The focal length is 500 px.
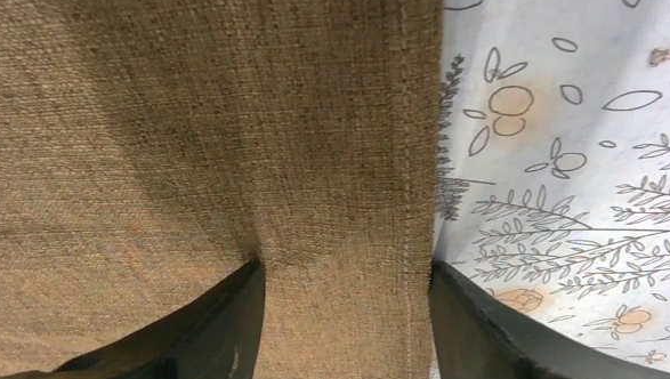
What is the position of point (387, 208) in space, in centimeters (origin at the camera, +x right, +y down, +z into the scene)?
(1.3, 0.5, 12.2)

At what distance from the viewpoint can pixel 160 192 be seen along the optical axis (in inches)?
4.87

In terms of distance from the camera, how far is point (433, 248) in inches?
5.44

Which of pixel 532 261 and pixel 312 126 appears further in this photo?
pixel 532 261

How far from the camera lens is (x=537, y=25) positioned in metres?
0.088

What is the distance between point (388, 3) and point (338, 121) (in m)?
0.028

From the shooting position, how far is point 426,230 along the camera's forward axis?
5.05 inches

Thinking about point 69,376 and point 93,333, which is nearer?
point 69,376

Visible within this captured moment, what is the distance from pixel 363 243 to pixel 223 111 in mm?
53

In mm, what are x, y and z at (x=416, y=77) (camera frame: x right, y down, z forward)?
(16, -21, 95)

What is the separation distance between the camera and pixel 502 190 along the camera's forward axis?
0.120 metres

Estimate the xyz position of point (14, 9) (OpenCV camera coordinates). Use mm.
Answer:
(-57, -32, 90)

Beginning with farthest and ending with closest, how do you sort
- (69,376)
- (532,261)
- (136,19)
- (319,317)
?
(319,317), (532,261), (136,19), (69,376)

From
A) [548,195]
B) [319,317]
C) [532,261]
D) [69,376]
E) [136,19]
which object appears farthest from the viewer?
[319,317]

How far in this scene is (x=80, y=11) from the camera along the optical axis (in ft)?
0.293

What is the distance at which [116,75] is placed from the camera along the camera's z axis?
9.9cm

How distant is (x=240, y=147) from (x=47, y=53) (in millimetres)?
41

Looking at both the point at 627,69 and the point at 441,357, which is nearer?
the point at 627,69

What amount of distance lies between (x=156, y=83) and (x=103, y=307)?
103 millimetres

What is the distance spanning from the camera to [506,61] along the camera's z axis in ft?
0.308

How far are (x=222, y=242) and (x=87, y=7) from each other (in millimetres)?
69

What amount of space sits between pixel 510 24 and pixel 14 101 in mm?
101

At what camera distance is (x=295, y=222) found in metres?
0.129
